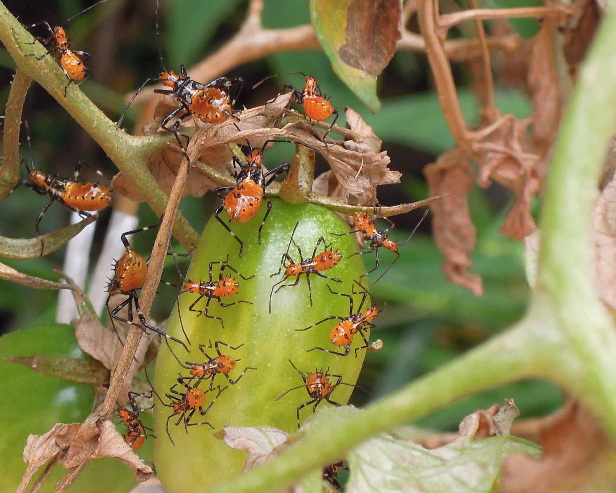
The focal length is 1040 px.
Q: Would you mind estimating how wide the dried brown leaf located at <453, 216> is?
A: Roughly 0.5 cm
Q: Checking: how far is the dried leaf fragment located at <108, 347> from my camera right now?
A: Roughly 10.9 cm
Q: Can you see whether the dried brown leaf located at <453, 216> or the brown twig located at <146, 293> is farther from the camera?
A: The dried brown leaf
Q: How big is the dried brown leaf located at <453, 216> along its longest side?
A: Roughly 1.9 cm
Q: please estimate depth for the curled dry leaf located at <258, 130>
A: Roughly 9.8 cm
